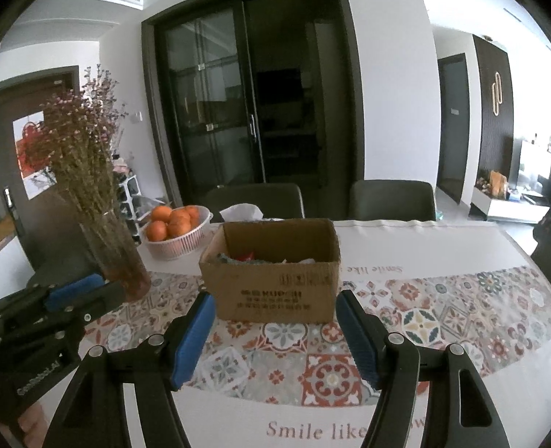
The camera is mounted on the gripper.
Prompt: Distance of the patterned cloth at pixel (x=434, y=312) relative to the surface at (x=192, y=165)?
Response: 1.85 m.

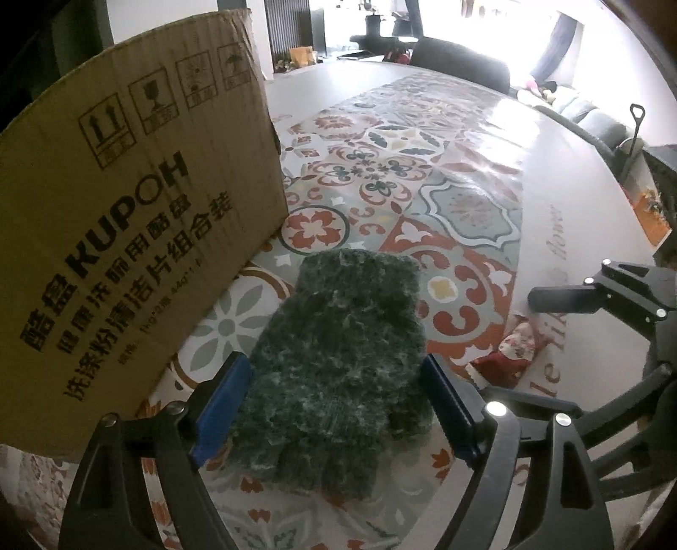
Prompt: Distance of the cardboard box at pixel (x=127, y=237) relative to the dark fuzzy glove at pixel (x=339, y=360)?
Response: 0.10 m.

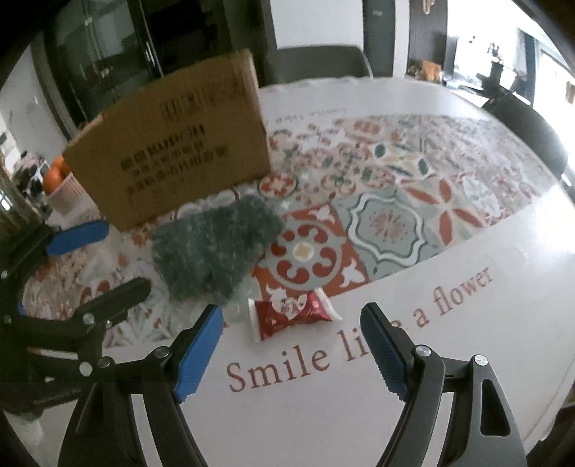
Prompt: Distance of the surface at (x=109, y=266) relative to the slippery packet at pixel (x=291, y=316)?
Response: 0.25 m.

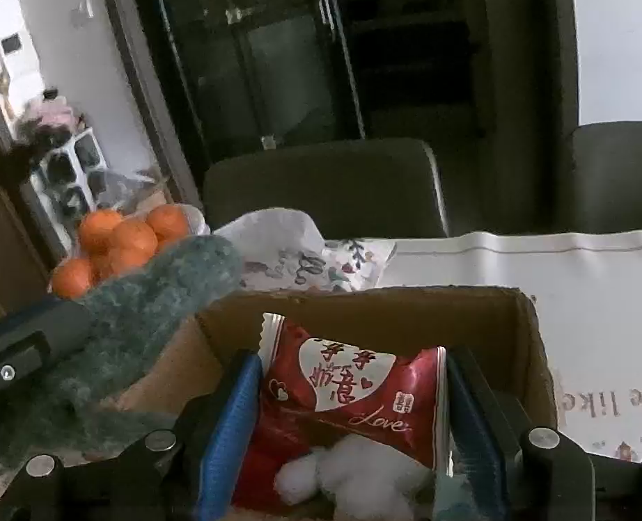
Prompt: Distance of the red packet at pixel (x=349, y=385) relative to the cloth at pixel (x=148, y=315)?
Response: 0.08 m.

